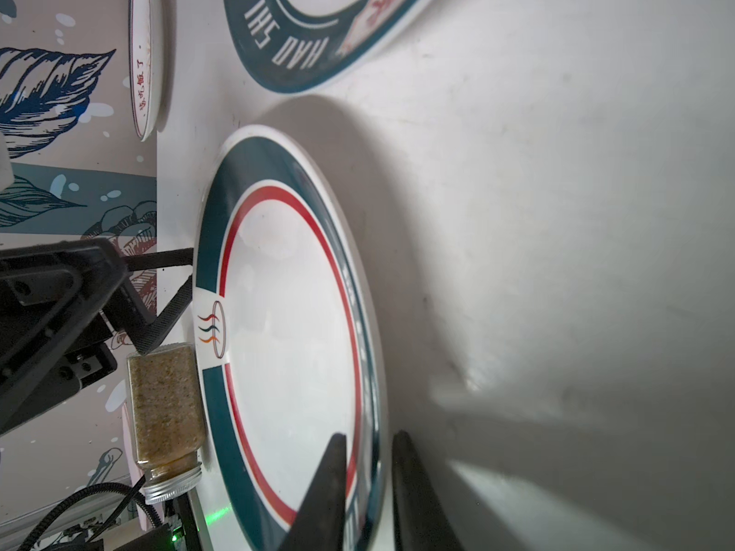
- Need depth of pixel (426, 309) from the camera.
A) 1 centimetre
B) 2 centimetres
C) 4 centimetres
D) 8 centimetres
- D)
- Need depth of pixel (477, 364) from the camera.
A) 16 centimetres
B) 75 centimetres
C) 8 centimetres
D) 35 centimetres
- C)
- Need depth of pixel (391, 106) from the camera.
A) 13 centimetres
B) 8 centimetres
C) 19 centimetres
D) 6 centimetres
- B)
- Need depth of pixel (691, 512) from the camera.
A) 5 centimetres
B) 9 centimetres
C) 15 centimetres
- A)
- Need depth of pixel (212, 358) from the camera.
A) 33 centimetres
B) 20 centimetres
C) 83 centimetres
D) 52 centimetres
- B)
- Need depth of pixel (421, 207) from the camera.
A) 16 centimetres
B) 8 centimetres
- B)
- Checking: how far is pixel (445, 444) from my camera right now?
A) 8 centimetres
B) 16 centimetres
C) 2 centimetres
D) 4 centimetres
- A)
